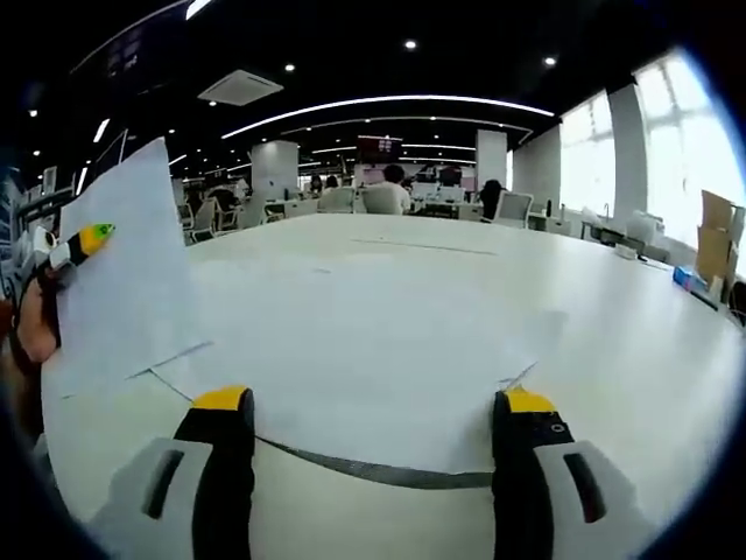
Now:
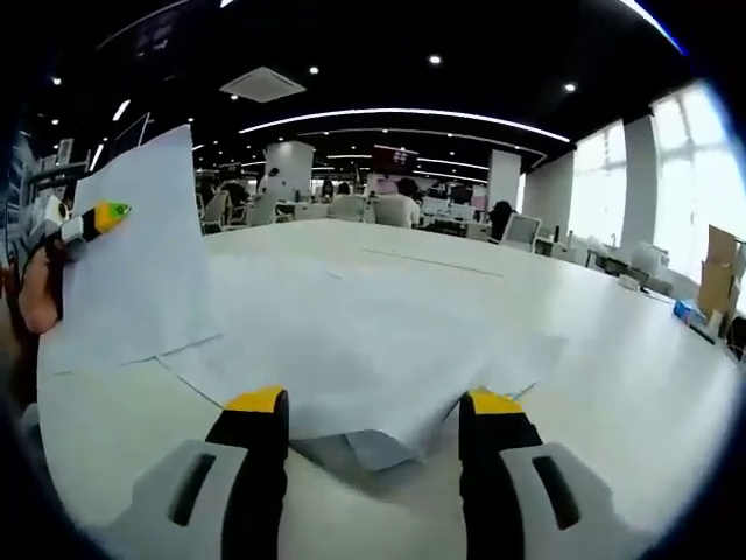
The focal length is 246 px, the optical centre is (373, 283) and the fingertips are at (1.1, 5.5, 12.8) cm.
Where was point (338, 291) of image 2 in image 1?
[328, 285]
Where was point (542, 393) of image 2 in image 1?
[545, 374]
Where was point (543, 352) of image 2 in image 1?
[543, 331]
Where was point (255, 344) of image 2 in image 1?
[243, 348]
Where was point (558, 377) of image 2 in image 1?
[561, 355]
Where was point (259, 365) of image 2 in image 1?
[247, 368]
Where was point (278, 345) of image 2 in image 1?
[265, 347]
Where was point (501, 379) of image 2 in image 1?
[499, 365]
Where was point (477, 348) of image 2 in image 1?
[472, 333]
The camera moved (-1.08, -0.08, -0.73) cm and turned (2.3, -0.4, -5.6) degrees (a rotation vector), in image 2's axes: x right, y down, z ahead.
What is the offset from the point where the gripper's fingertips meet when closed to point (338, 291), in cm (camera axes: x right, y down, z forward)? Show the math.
In image 1: (328, 285)
Lens distortion: small
Without the rotation = (328, 285) rotated by (-2.3, 0.4, 5.6) degrees = (329, 291)
Shift in x = 329 - 338 = -9 px, too small to triangulate
Depth by eye ≈ 28.5 cm
Right of the camera = (x - centre x) × depth / focal length = (338 - 373) × 28.5 / 246 = -4.1 cm
Down from the camera = (y - centre y) × depth / focal length = (291 - 283) × 28.5 / 246 = 0.9 cm
From the fingertips = (right, down, depth) - fingertips = (-4.1, 0.9, 28.5) - (1.1, 5.5, 12.8) = (-5.2, -4.6, 15.7) cm
Between the fingers? no
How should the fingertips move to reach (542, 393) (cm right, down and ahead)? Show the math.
In image 1: (545, 374)
Lens distortion: too large to triangulate
Depth by eye ≈ 13.3 cm
Right of the camera ≈ 12.2 cm
Down from the camera ≈ 7.9 cm
From the fingertips = (right, down, depth) - fingertips = (12.2, 7.9, 13.3) - (1.1, 5.5, 12.8) = (11.1, 2.4, 0.5) cm
Between the fingers? no
